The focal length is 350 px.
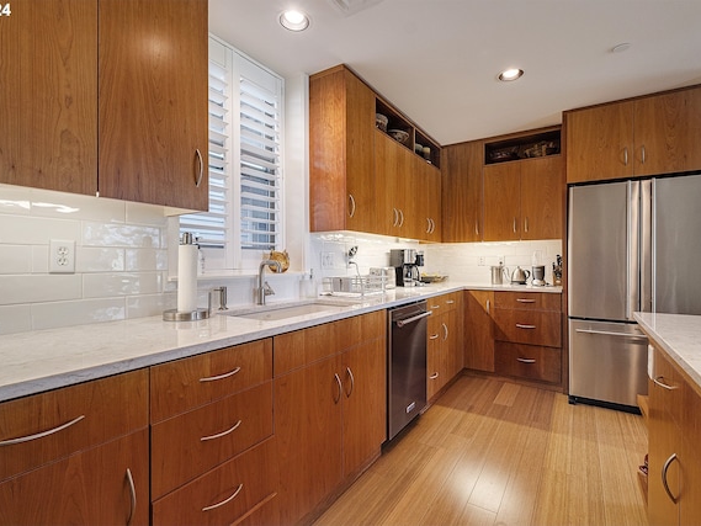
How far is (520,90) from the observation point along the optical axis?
8.54ft

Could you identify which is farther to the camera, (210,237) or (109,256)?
(210,237)

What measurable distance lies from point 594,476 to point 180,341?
7.32 ft

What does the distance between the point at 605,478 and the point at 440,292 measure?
1479 millimetres

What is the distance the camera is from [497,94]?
2.66 meters

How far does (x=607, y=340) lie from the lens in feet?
9.04

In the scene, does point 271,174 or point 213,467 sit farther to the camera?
point 271,174

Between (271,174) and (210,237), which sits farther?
(271,174)

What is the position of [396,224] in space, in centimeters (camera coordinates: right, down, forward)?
(39, -33, 295)

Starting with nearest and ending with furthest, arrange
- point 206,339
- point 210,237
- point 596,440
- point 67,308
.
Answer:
point 206,339
point 67,308
point 210,237
point 596,440

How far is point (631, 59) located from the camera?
2197mm

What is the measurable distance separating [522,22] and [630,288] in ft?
6.82

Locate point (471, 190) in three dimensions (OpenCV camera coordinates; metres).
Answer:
(1.31, -0.79, 3.78)

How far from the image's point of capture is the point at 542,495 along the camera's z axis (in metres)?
1.74

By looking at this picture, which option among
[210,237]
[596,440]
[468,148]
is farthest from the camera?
[468,148]

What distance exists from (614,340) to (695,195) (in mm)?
1184

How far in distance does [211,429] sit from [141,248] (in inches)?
35.4

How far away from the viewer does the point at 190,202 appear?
1428 millimetres

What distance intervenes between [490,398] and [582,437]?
0.75m

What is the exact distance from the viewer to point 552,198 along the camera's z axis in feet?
11.0

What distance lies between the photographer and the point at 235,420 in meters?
1.17

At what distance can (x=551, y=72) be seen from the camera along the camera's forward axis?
2.34 m

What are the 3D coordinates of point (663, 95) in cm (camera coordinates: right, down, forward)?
(237, -127, 264)
